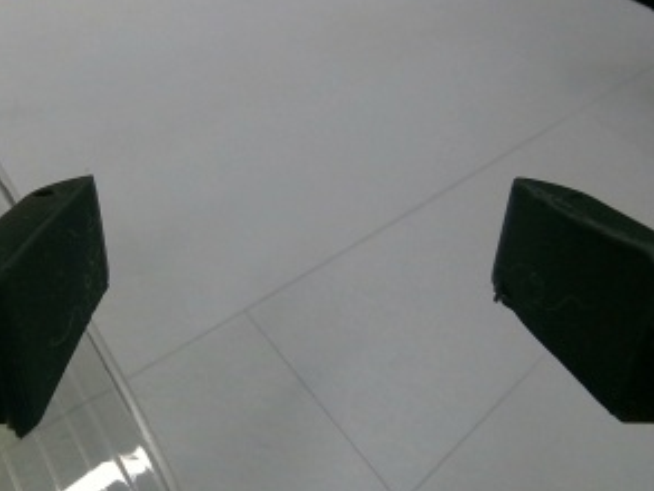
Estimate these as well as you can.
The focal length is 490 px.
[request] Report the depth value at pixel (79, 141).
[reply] 237 millimetres or so.
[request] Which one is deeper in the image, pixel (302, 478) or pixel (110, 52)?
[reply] Pixel (110, 52) is the farther one.
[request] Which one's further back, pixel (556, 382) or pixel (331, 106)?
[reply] It's pixel (331, 106).
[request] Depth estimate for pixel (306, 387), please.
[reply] Somewhere near 187 millimetres.
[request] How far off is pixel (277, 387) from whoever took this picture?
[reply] It's roughly 184 millimetres from the lens.
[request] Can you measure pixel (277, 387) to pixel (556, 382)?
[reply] Straight line: 122 millimetres.
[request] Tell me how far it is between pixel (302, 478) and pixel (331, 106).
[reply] About 219 millimetres.
